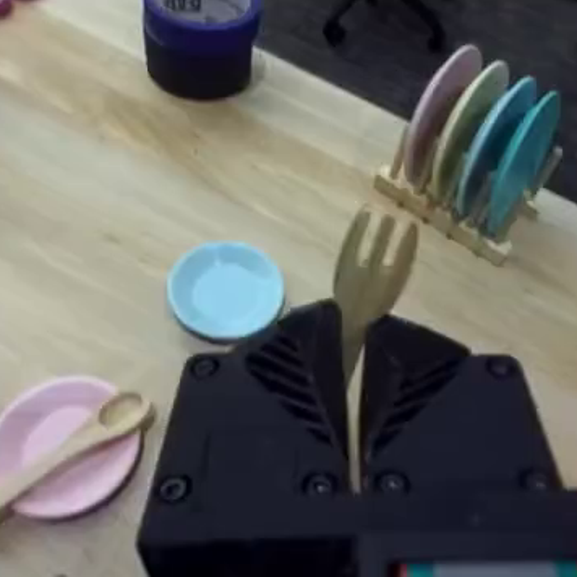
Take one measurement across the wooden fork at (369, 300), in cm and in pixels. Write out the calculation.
Physical size ≈ 2.1 cm
Opposite edges: (334, 288), (390, 308)
Apparent size = √((390 − 334)² + (308 − 288)²) = 59 px
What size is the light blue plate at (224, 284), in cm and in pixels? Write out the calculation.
Physical size ≈ 7.8 cm
Opposite edges: (167, 291), (282, 291)
Apparent size = 282 − 167 = 115 px
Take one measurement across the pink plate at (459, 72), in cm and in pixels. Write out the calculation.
Physical size ≈ 10.3 cm
Opposite edges: (404, 172), (470, 45)
Apparent size = √((470 − 404)² + (172 − 45)²) = 143 px
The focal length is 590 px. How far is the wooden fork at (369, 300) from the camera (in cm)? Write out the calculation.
Depth = focal length × physical size / apparent size = 590 × 2.1 / 59 = 21.0 cm
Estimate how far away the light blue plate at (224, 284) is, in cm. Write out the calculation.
Depth = focal length × physical size / apparent size = 590 × 7.8 / 115 = 40.0 cm
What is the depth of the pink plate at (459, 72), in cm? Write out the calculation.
Depth = focal length × physical size / apparent size = 590 × 10.3 / 143 = 42.5 cm
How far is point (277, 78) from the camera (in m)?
0.564
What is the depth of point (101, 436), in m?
0.332
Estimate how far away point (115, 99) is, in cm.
50.8
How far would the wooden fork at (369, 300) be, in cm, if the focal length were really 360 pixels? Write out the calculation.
Depth = focal length × physical size / apparent size = 360 × 2.1 / 59 = 12.8 cm
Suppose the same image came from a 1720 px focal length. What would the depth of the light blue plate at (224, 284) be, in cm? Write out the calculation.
Depth = focal length × physical size / apparent size = 1720 × 7.8 / 115 = 116.7 cm
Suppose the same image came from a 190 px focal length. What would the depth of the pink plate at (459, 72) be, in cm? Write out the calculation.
Depth = focal length × physical size / apparent size = 190 × 10.3 / 143 = 13.7 cm
